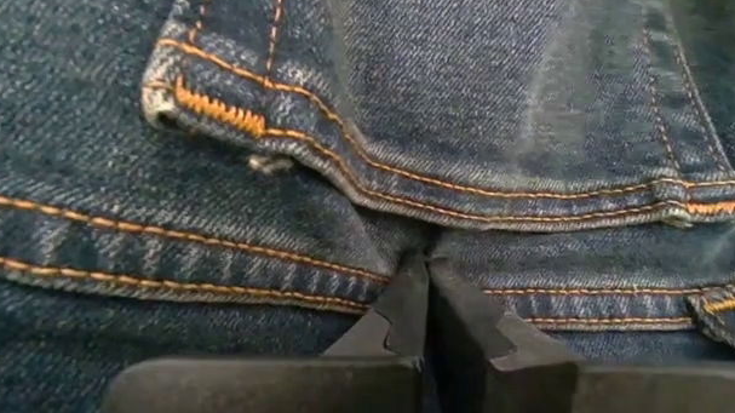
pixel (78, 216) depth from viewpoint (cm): 7.0
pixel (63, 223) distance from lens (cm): 6.9
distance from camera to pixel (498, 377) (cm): 4.9
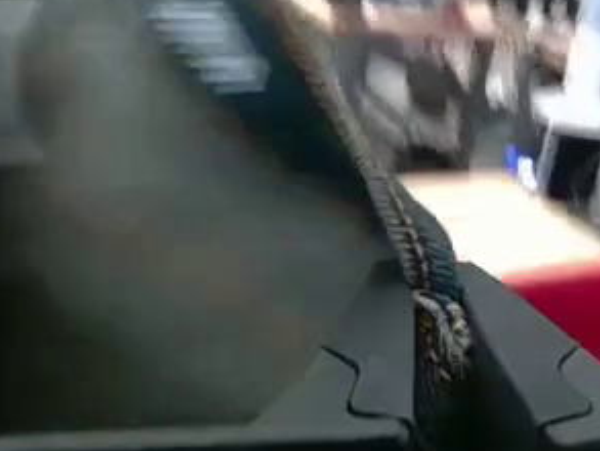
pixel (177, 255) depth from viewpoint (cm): 14.3
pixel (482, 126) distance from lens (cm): 327.2
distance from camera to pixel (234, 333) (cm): 14.0
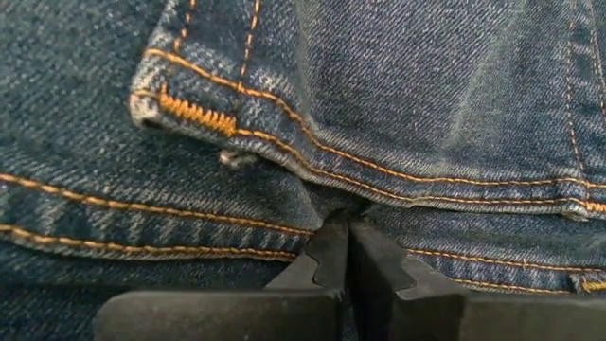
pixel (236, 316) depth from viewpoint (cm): 3.5
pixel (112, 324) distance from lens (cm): 3.5
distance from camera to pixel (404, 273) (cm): 6.3
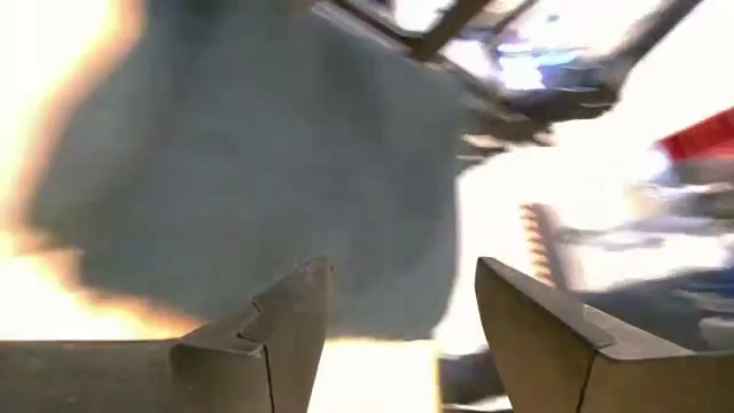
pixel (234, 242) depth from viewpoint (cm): 19.5
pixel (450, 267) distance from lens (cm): 26.8
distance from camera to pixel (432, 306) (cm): 25.5
